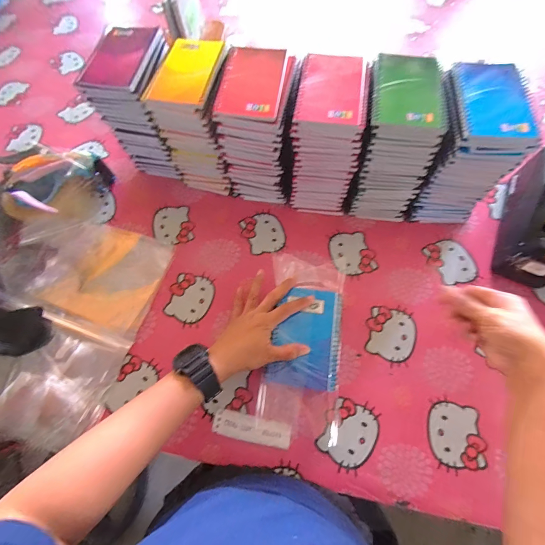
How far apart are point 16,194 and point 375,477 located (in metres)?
0.693

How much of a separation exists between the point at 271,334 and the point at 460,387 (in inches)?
11.17

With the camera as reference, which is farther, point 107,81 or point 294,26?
point 294,26

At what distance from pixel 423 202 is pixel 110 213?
1.814ft

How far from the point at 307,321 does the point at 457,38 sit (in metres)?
0.811

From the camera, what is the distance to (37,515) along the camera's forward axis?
242mm

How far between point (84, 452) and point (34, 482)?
40 millimetres

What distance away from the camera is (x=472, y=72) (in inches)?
15.15

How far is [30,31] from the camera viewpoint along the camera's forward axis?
0.740 m

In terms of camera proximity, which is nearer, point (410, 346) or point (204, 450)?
point (204, 450)

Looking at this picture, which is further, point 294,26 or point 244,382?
point 294,26

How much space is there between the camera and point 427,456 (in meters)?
0.381

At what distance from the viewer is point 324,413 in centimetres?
40.5

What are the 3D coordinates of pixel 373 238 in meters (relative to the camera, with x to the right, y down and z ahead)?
(0.175, -0.059, 0.498)

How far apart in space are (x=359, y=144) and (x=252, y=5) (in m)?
0.710

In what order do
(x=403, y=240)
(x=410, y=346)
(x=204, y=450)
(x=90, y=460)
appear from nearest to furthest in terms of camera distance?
(x=90, y=460), (x=204, y=450), (x=410, y=346), (x=403, y=240)

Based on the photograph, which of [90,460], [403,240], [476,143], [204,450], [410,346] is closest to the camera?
[90,460]

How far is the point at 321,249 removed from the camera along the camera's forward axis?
49.7 cm

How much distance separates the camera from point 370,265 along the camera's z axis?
483 millimetres

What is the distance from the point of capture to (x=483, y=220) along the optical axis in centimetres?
50.8

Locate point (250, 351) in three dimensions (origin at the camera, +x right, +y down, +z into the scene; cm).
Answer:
(-2.7, 9.9, 36.0)

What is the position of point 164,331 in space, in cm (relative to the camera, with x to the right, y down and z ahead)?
(-17.0, 9.2, 45.4)

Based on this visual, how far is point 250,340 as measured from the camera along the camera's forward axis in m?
0.365
